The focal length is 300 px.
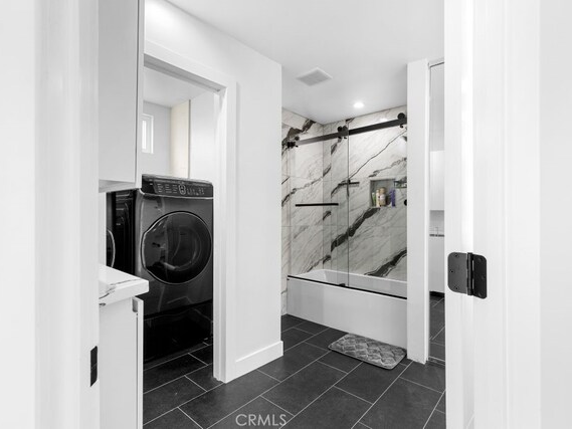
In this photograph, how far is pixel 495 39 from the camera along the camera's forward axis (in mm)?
610

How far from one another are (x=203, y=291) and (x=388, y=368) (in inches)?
66.2

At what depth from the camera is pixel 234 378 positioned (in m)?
2.14

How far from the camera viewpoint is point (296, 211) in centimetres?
382

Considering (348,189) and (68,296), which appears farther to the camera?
(348,189)

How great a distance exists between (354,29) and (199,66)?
3.62ft

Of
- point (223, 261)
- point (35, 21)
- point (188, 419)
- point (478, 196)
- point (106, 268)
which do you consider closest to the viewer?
point (35, 21)

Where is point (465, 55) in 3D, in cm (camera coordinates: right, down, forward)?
(45, -40, 73)

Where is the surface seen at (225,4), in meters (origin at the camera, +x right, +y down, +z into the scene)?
(-0.37, -1.29, 1.83)

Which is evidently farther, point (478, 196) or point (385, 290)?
point (385, 290)

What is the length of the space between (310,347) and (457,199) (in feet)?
7.55

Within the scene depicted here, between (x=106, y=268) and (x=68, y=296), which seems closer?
(x=68, y=296)

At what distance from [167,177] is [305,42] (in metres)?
1.56

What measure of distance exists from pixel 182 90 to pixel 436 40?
8.39 feet

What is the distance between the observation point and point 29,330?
45cm

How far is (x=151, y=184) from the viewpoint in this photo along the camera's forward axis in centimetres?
244

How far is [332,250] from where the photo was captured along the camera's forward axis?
3.58 m

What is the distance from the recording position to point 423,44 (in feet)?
7.30

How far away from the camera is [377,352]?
8.32 feet

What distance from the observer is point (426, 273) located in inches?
95.4

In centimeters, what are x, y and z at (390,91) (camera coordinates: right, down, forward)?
(111, -130, 312)

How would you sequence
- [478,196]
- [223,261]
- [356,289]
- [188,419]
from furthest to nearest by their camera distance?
[356,289] → [223,261] → [188,419] → [478,196]

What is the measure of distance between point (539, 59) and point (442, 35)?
2.01 meters
